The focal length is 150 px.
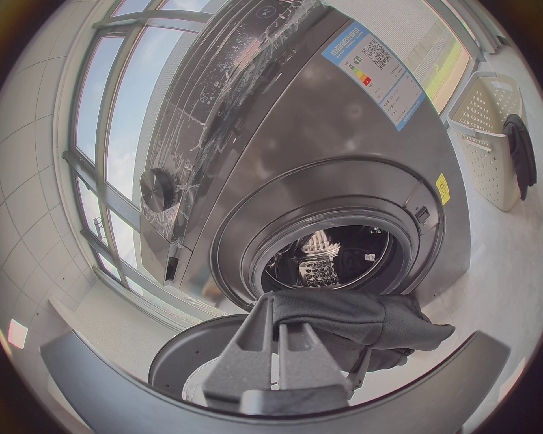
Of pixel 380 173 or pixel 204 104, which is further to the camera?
pixel 380 173

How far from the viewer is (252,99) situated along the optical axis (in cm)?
11.0

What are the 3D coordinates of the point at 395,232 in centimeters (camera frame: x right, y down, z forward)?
(18.3, 2.2, 17.8)

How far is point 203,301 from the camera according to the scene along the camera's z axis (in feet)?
1.105

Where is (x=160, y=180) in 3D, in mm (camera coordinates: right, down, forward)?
(-135, -45, 151)

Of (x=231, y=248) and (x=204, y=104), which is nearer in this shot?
(x=204, y=104)

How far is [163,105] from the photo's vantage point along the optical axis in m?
0.120

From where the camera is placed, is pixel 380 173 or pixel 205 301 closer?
pixel 380 173

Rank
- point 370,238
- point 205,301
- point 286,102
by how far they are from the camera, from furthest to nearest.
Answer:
point 370,238
point 205,301
point 286,102

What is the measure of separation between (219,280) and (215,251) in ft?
0.298

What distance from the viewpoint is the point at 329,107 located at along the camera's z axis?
0.110 meters

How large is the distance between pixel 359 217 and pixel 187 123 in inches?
8.93

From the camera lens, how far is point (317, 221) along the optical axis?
0.594ft

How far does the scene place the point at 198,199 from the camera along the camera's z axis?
17.0cm

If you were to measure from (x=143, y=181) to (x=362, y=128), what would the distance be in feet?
0.878

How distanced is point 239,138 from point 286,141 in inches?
1.80

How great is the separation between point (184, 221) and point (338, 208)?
8.15 inches

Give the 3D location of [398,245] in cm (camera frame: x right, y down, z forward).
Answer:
(26.0, 5.8, 24.3)

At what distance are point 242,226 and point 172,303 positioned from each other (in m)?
2.598

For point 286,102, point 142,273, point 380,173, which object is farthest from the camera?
point 142,273

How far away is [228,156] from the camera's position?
0.464 feet

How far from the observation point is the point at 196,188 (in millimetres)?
160

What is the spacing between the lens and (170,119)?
0.125 metres
